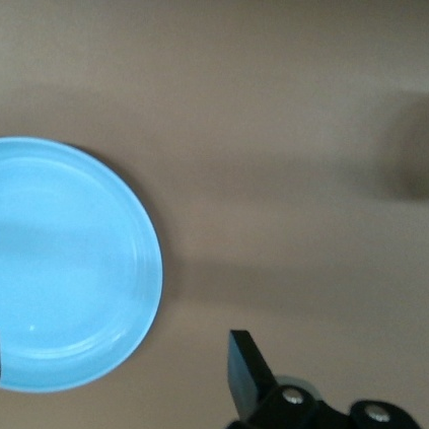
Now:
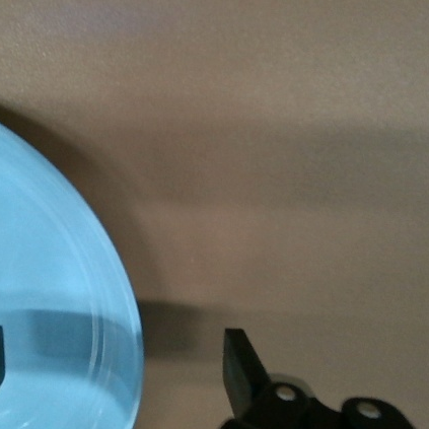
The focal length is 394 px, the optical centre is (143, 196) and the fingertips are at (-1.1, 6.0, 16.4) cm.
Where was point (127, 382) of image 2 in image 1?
[151, 298]
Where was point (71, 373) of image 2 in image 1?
[120, 294]
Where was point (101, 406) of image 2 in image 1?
[136, 312]
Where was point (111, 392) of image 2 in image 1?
[141, 304]
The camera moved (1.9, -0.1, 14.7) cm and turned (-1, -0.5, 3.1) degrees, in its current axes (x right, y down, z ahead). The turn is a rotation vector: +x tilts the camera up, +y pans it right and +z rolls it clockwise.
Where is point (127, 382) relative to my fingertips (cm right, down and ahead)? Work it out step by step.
In image 1: (151, 298)
Lens distortion: small
Without the rotation = (151, 298) rotated by (1, 0.5, -3.1) degrees = (160, 290)
Shift in y = 290 − 382 = -92 px
Pixels from centre = 290 − 196 = 94 px
Depth = (focal length × move down − pixels from centre × move ahead) ÷ shift = (394 × (-0.1) − 94 × 14.7) ÷ (-92) = (-39.4 − 1381.8) ÷ (-92) = -1421.2 ÷ (-92) = 15.4 cm
Right of the camera = (x − centre x) × depth ÷ focal length = (127 − 143) × 15.4 ÷ 394 = -0.6 cm
Down from the camera = (y − centre y) × depth ÷ focal length = (382 − 196) × 15.4 ÷ 394 = 7.3 cm
From the fingertips = (right, down, depth) − fingertips = (-0.6, 7.3, 15.4) − (-1.1, 6.0, 16.4) = (0.5, 1.3, -1.0) cm
Between the fingers? maybe
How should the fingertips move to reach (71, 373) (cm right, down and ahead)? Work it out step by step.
In image 1: (120, 294)
Lens distortion: small
Without the rotation = (120, 294) rotated by (1, 0.5, -3.1) degrees = (129, 288)
Shift in y = 288 − 373 = -85 px
Pixels from centre = 288 − 196 = 92 px
Depth = (focal length × move down − pixels from centre × move ahead) ÷ shift = (394 × (-0.1) − 92 × 14.7) ÷ (-85) = (-39.4 − 1352.4) ÷ (-85) = -1391.8 ÷ (-85) = 16.4 cm
Right of the camera = (x − centre x) × depth ÷ focal length = (71 − 143) × 16.4 ÷ 394 = -3.0 cm
Down from the camera = (y − centre y) × depth ÷ focal length = (373 − 196) × 16.4 ÷ 394 = 7.4 cm
From the fingertips = (right, down, depth) − fingertips = (-3.0, 7.4, 16.4) − (-1.1, 6.0, 16.4) = (-1.9, 1.4, 0.0) cm
Between the fingers? maybe
